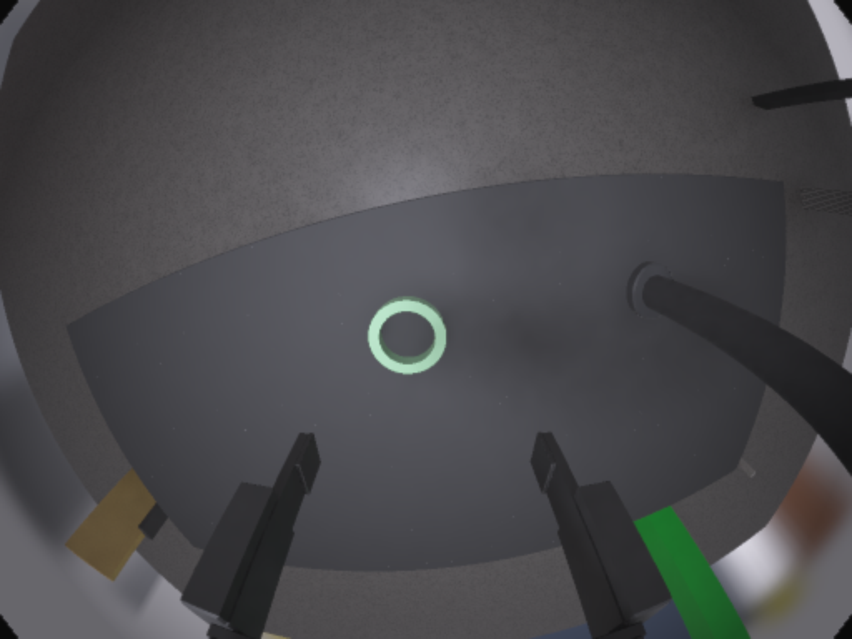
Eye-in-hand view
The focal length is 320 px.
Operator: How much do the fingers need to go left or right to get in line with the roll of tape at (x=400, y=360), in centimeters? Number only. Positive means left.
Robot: 3.5
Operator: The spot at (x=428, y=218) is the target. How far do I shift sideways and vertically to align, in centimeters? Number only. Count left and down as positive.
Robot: -0.4, -10.1
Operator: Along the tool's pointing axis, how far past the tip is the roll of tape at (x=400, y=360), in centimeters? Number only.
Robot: 28.4
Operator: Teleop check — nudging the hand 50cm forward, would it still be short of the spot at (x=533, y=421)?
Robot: No.
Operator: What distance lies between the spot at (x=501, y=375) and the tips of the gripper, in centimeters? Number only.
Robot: 33.9
